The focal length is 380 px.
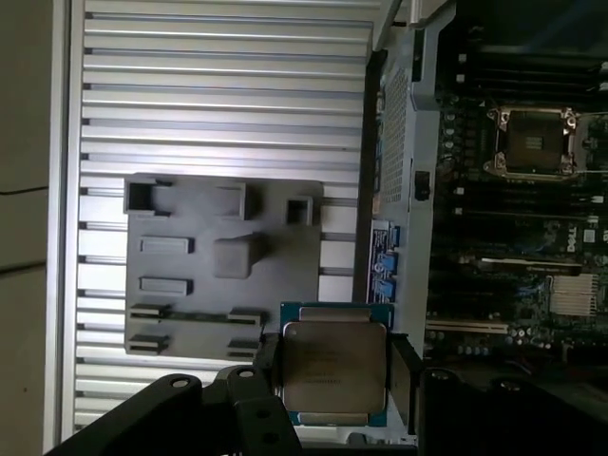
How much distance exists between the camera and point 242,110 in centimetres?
42.1

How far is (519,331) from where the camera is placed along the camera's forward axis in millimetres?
401

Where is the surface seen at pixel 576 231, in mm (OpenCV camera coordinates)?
(291, -1, 399)

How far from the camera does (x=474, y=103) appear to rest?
1.289 ft

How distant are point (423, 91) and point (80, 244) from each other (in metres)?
0.401

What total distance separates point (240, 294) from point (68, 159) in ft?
0.829

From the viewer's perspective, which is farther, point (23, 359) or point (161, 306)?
point (23, 359)

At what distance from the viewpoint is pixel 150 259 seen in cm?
42.3

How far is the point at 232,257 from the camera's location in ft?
0.931

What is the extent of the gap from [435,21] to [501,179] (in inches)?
7.88

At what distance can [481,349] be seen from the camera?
39.9 centimetres

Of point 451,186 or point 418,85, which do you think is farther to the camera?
point 451,186

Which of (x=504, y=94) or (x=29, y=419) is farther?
(x=29, y=419)

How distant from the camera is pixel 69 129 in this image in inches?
16.84

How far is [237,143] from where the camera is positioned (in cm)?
42.3

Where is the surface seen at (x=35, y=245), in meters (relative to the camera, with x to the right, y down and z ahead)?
(-0.917, 0.045, 1.264)

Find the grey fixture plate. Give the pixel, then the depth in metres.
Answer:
(224, 256), 0.284 metres

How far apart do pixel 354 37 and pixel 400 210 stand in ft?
0.794
